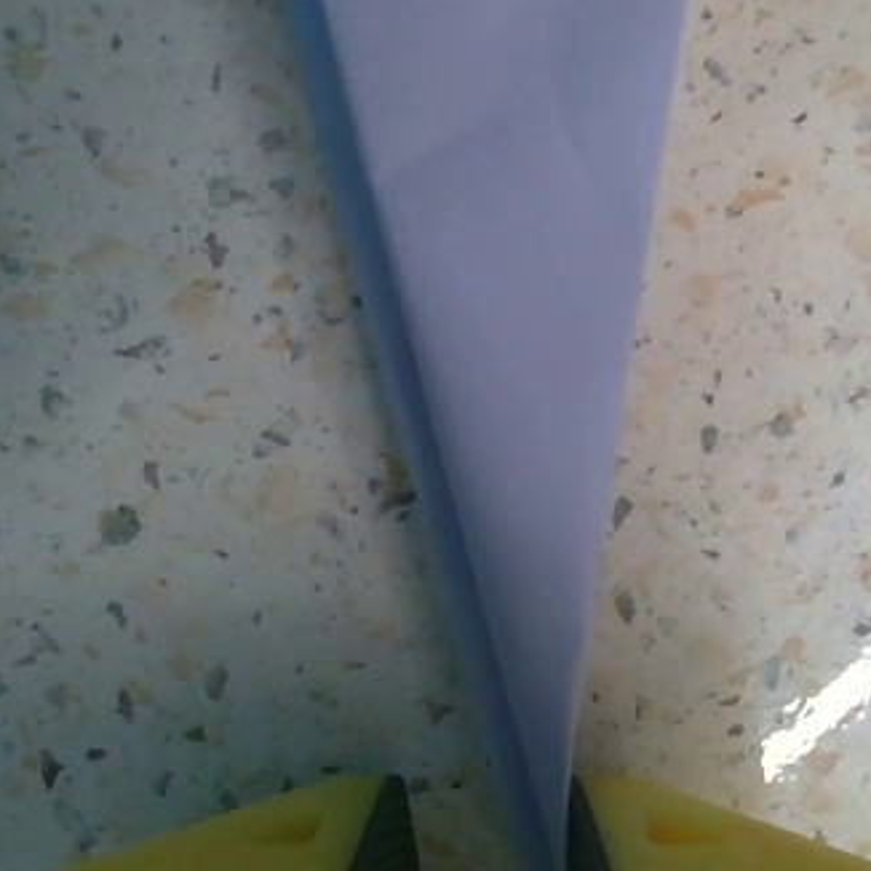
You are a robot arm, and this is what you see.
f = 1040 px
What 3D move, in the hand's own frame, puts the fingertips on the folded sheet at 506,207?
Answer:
0.2 cm to the right / 5.0 cm up / 2.1 cm forward.
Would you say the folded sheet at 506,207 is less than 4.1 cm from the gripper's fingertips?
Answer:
Nope.
